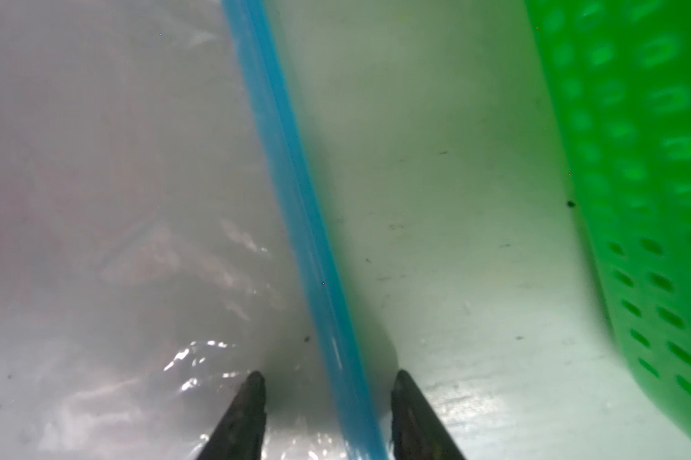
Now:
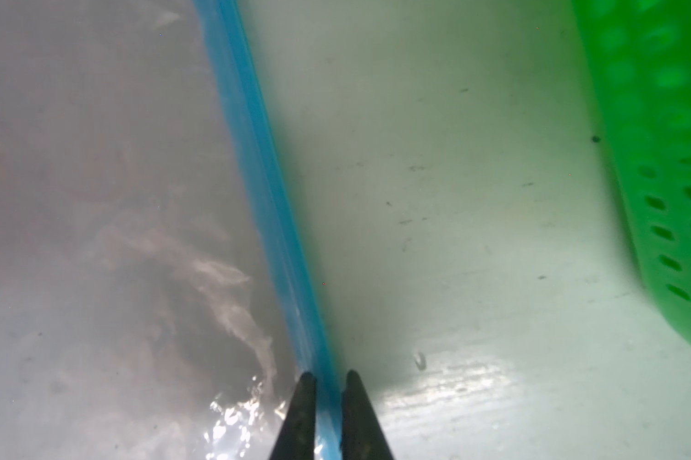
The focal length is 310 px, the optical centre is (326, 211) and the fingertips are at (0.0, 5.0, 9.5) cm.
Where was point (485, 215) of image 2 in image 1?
[463, 274]
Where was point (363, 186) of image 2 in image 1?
[343, 241]
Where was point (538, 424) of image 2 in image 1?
out of view
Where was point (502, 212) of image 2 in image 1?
[480, 272]
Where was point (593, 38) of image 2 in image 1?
[565, 111]
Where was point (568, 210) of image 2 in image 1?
[544, 272]
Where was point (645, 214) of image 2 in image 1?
[616, 283]
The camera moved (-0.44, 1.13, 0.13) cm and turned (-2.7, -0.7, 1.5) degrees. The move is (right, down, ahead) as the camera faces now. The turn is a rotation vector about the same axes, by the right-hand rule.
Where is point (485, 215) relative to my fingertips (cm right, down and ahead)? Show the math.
In image 1: (463, 274)
Lens distortion: small, but non-square pixels can throw off triangulation
Depth by eye ≈ 9.2 cm
Right of the camera = (x - centre x) × depth / focal length = (485 - 326) × 9.2 / 310 = 4.7 cm
Down from the camera = (y - centre y) × depth / focal length = (215 - 211) × 9.2 / 310 = 0.1 cm
From the fingertips = (right, down, depth) - fingertips = (4.7, 0.1, 9.2) - (0.0, 5.0, 9.5) = (4.7, -4.9, -0.3) cm
Between the fingers? no
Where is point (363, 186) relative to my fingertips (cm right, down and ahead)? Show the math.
In image 1: (343, 241)
Lens distortion: small, but non-square pixels can throw off triangulation
Depth by eye ≈ 9.3 cm
Right of the camera = (x - centre x) × depth / focal length = (363 - 326) × 9.3 / 310 = 1.1 cm
Down from the camera = (y - centre y) × depth / focal length = (186 - 211) × 9.3 / 310 = -0.8 cm
From the fingertips = (right, down, depth) - fingertips = (1.1, -0.8, 9.3) - (0.0, 5.0, 9.5) = (1.1, -5.8, -0.2) cm
Between the fingers? no
